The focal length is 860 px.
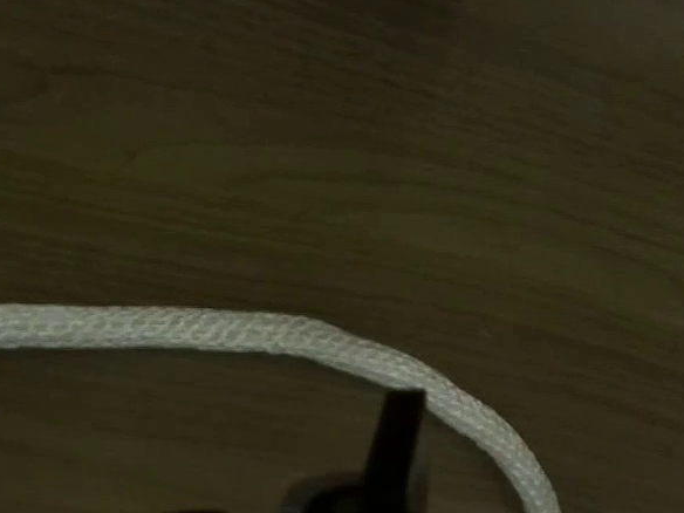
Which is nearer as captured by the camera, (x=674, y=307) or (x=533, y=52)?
(x=533, y=52)

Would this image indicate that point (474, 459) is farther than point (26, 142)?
Yes

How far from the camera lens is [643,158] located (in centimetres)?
29.5

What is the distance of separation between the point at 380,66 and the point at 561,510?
0.614 feet

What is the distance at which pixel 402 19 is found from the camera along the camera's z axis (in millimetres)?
280

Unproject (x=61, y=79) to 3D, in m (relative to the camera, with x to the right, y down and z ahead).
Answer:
(-0.082, -0.053, 0.281)

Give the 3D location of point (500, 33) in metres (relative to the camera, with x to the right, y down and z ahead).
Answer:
(0.052, -0.074, 0.282)

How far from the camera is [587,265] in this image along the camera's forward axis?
0.30m

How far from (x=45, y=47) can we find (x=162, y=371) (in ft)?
0.36

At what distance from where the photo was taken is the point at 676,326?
12.35 inches

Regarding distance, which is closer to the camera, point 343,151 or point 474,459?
point 343,151

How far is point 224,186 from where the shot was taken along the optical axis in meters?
0.29

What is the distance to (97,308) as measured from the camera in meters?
0.29

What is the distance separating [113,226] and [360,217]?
0.08 metres

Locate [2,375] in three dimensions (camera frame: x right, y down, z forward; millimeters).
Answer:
(-109, 40, 305)

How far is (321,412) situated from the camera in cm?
31.6

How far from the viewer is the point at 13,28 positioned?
277 mm

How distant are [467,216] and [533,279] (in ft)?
0.11

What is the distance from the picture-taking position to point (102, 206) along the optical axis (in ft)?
0.96

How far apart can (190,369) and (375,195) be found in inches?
3.46

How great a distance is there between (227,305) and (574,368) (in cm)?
12.9
